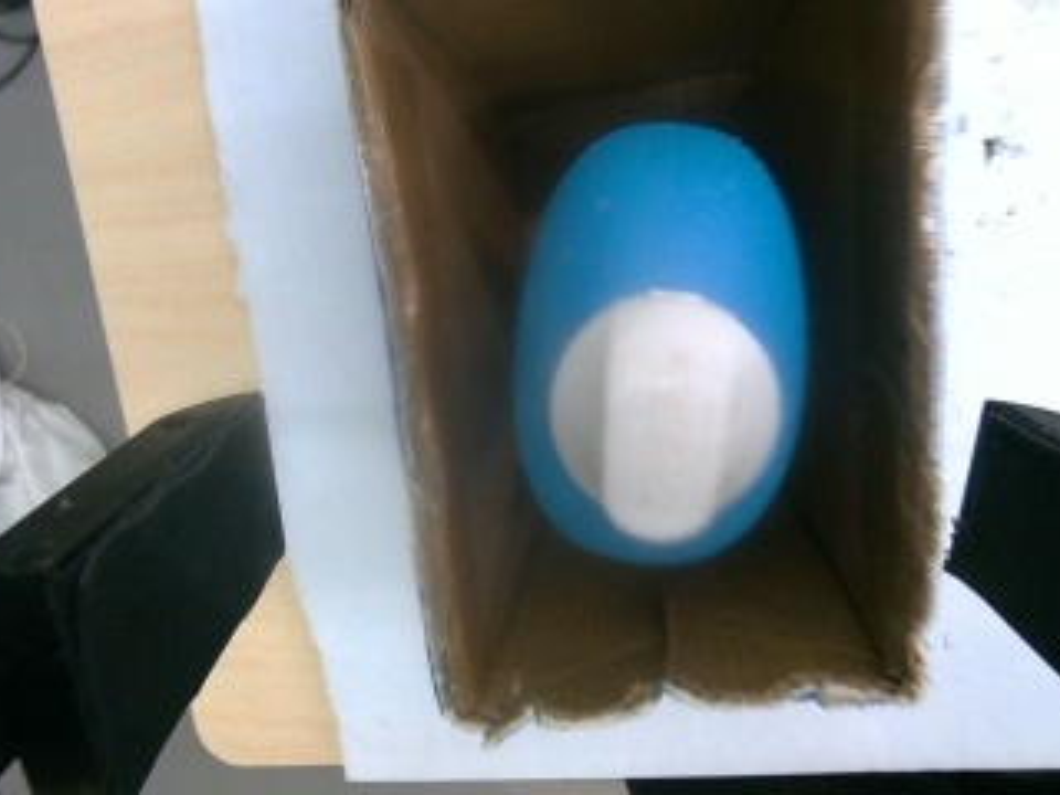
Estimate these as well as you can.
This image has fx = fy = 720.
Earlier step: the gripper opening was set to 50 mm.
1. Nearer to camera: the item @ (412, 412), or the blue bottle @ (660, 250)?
The blue bottle.
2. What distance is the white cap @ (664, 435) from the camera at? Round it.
About 9 centimeters.
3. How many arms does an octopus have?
Eight arms
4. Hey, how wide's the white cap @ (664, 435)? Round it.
About 3 centimeters.
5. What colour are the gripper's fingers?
The gripper's fingers are black.
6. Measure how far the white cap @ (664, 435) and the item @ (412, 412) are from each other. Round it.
About 6 centimeters.
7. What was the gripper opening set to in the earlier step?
The gripper opening was set to 50 mm.
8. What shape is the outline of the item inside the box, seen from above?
A rounded oval
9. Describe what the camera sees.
The camera looks down into an open cardboard box holding a blue item with a white cap. The box is on white paper over a light wooden surface, and dark gripper fingers show at both sides.
